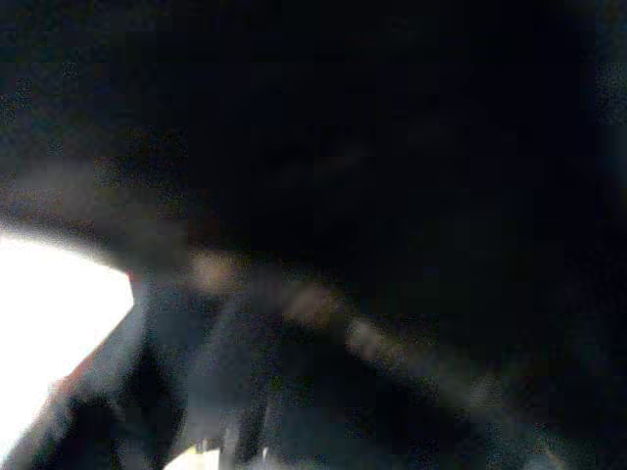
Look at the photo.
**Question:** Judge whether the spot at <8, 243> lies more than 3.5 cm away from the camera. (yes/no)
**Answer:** Yes.

